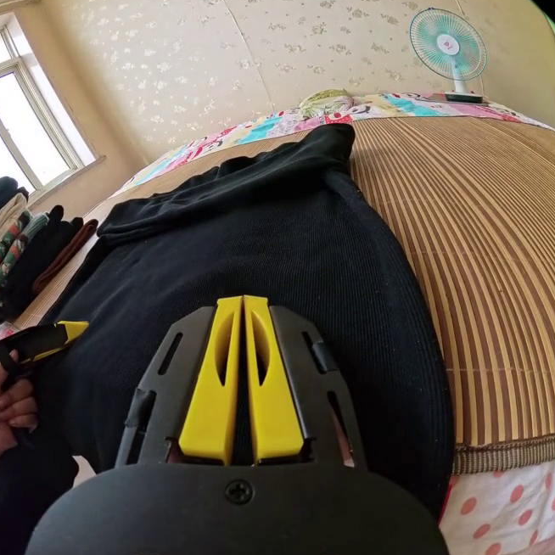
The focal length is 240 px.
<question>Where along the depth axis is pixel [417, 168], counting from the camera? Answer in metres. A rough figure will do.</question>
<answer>0.31 m</answer>
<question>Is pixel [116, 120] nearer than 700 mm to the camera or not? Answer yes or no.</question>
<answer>no</answer>
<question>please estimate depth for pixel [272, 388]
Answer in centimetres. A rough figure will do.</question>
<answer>7 cm</answer>
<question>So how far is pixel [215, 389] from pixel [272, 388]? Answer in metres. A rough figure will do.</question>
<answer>0.02 m</answer>
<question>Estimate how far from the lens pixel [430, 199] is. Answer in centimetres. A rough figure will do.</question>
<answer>24 cm</answer>
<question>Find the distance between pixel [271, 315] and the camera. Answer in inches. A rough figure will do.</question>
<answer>4 in</answer>
